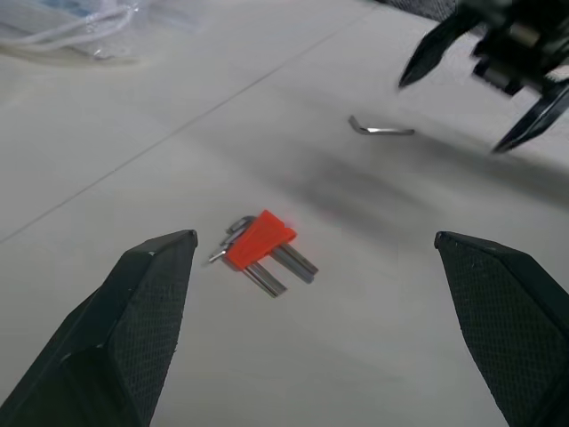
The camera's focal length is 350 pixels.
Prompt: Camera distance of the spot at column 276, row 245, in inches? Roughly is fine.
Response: 9 inches

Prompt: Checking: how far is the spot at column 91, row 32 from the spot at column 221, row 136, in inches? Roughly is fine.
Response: 7 inches

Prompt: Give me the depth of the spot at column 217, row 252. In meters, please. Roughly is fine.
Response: 0.23 meters

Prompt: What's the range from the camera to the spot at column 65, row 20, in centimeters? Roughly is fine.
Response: 37 centimeters

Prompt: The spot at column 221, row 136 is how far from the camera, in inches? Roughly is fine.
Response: 12 inches

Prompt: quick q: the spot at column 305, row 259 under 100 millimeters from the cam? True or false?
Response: false

